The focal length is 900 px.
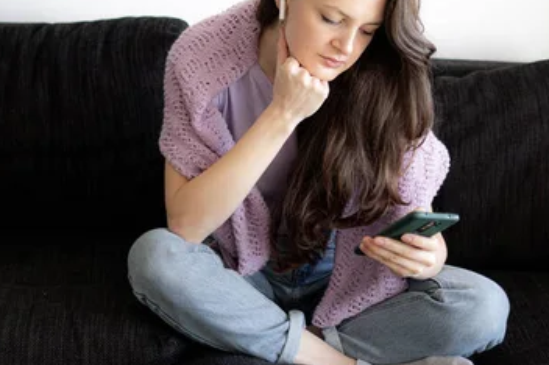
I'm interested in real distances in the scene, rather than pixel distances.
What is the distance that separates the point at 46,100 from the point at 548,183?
0.99m

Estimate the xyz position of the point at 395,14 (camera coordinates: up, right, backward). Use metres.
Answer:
(0.24, 0.17, -1.28)

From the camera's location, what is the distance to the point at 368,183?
1450 millimetres

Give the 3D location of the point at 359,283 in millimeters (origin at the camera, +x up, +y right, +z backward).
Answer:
(-169, 142, -1523)

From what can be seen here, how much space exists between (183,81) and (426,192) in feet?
1.48

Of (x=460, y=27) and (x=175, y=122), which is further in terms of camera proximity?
(x=460, y=27)

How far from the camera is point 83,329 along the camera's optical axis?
144cm

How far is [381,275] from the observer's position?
151 centimetres

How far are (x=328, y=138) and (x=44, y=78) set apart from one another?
2.16ft

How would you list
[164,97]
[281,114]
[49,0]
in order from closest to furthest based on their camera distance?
[281,114], [164,97], [49,0]

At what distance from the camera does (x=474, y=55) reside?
211 cm

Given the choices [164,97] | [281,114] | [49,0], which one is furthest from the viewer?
[49,0]

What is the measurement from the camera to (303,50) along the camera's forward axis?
132 centimetres

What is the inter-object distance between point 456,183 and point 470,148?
71mm

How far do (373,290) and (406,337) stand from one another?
0.09 metres

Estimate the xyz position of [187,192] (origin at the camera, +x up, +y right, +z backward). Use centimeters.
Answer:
(-2, -14, -143)

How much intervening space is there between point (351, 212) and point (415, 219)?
22 centimetres

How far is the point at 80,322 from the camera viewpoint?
1.45m

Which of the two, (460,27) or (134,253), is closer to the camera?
(134,253)

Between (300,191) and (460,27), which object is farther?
(460,27)

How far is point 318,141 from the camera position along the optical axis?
57.4 inches

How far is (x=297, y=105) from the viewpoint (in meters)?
1.35

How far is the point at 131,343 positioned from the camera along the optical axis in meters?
1.43
